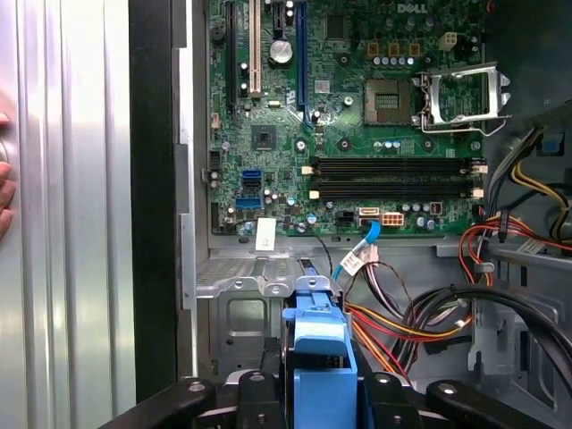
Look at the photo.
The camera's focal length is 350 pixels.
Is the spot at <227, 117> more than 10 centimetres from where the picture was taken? Yes
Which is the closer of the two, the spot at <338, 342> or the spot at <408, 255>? The spot at <338, 342>
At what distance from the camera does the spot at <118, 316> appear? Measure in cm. ~33.1 centimetres
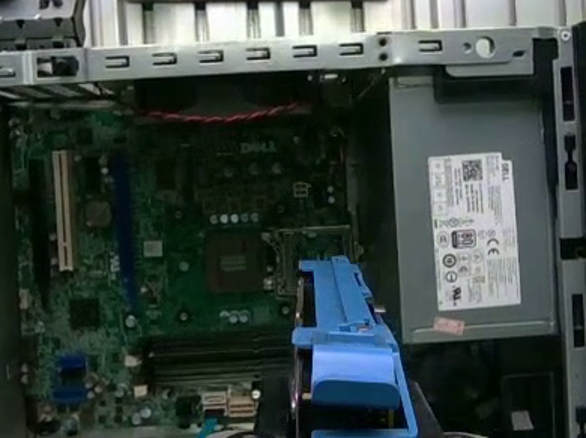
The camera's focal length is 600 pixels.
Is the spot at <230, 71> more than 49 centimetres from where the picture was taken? No
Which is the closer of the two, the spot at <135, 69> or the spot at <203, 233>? The spot at <135, 69>
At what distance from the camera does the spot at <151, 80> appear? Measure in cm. ~28.1 centimetres
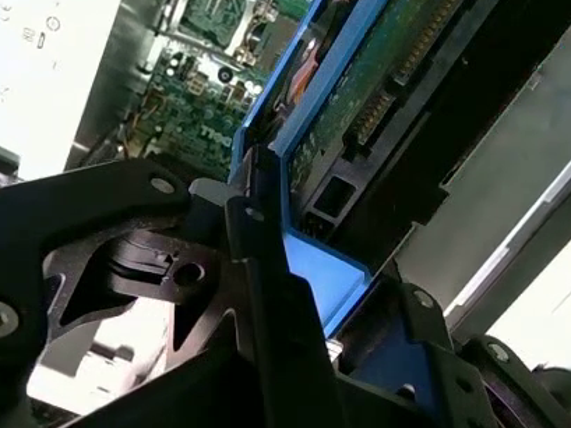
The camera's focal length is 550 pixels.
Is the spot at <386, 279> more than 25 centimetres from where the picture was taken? No
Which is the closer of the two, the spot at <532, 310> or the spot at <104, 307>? The spot at <104, 307>
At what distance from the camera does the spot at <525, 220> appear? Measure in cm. ~29.9 centimetres
